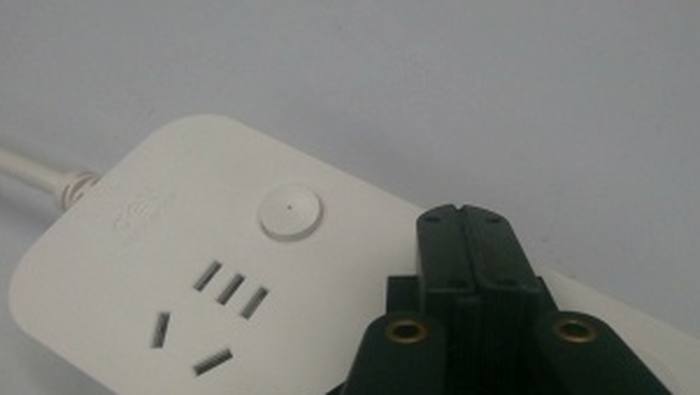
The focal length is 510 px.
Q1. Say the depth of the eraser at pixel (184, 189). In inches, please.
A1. Eraser not visible.

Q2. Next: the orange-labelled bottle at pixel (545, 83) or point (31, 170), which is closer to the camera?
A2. Not found.

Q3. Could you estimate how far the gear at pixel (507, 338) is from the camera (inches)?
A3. Not in frame.

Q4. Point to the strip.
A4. (166, 289)

